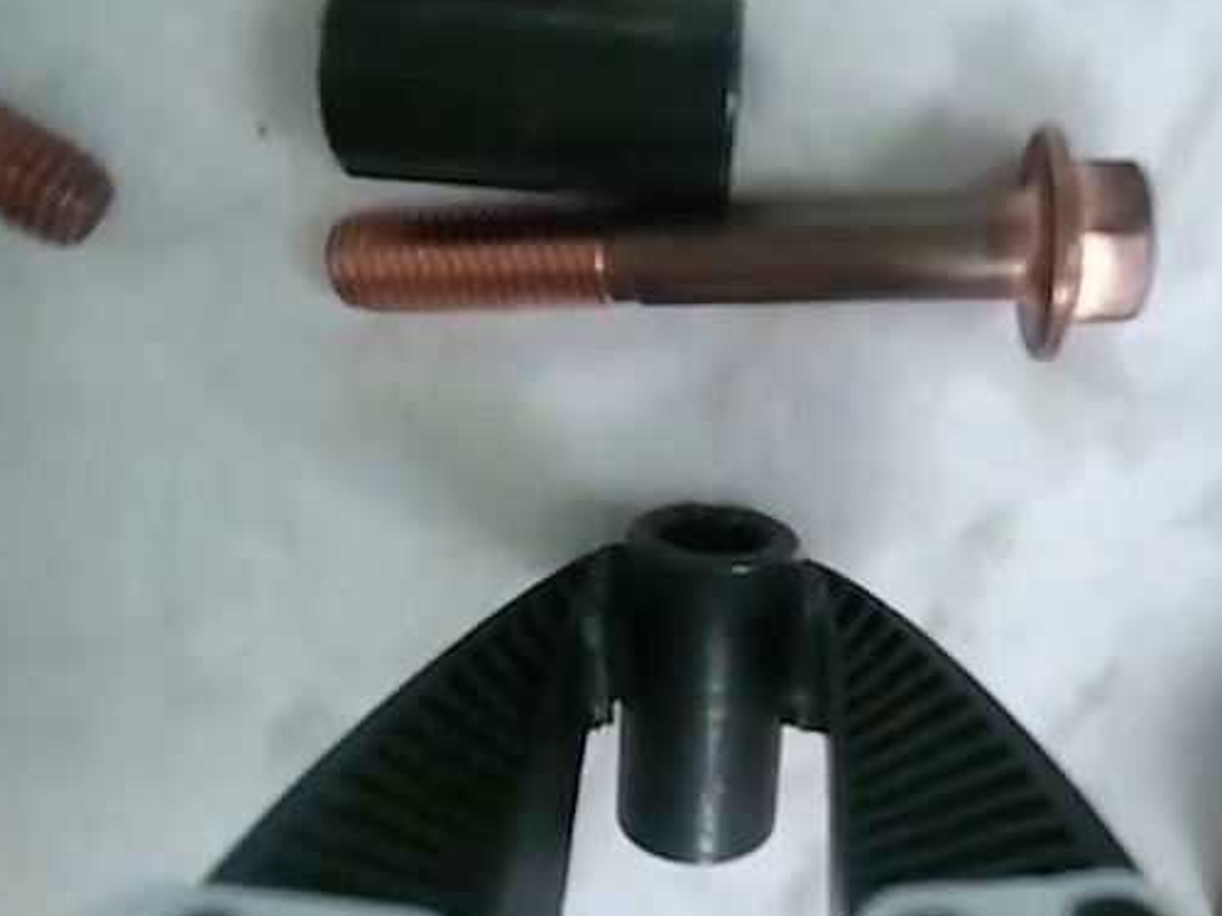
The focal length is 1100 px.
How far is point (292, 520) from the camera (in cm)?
12.5
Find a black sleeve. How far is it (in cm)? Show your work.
Pixel: (708, 689)
Edge pixels: (706, 505), (706, 863)
Size in pixels = 863 − 505 = 358 px
Actual size ≈ 3.9 cm
Distance from the camera = focal length × actual size ÷ size in pixels = 1100 × 3.9 ÷ 358 = 12.0 cm
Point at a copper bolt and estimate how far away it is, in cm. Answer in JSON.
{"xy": [735, 258], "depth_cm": 10.2}
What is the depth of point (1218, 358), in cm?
11.4
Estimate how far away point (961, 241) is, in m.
0.099
